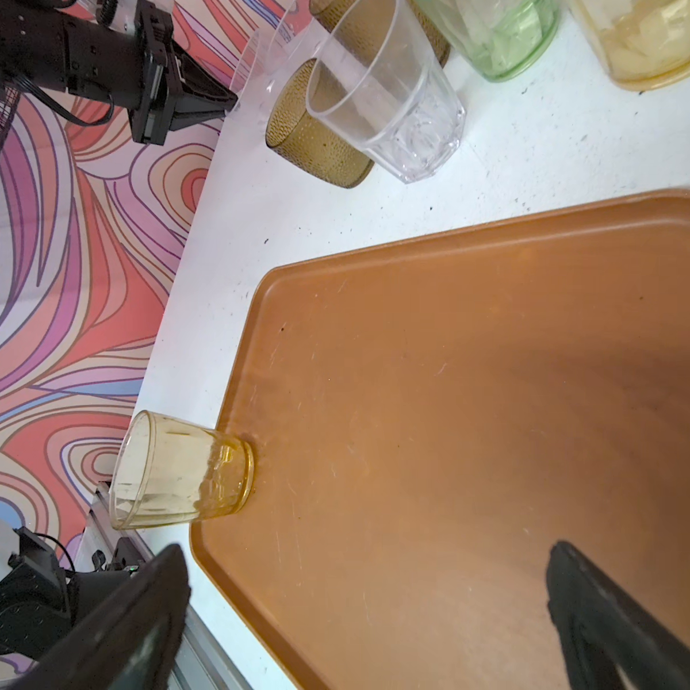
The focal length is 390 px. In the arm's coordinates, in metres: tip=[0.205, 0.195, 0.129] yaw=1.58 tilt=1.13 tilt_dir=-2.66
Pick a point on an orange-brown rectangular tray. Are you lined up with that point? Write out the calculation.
Orange-brown rectangular tray: pixel (488, 394)
Where the gripper would land if lowered straight down: (539, 558)
Offset right in the picture ≈ -0.010 m
Offset up in the picture ≈ 0.072 m
Picture right, in the arm's axes = (cos(yaw), sin(yaw)) = (cos(1.58), sin(1.58)) = (-0.009, 1.000)
Picture up, in the arm's axes = (-sin(yaw), cos(yaw)) = (-1.000, -0.009)
Move = offset right * picture right + offset up * picture up = -0.010 * (-0.009, 1.000) + 0.072 * (-1.000, -0.009) = (-0.072, -0.011) m
Target = tip + move = (0.205, 0.195) + (-0.072, -0.011) = (0.133, 0.184) m
Length of the move = sqrt((-0.072)^2 + (-0.011)^2) = 0.073 m
Lined up (within 0.02 m)? 0.073 >= 0.02, so no
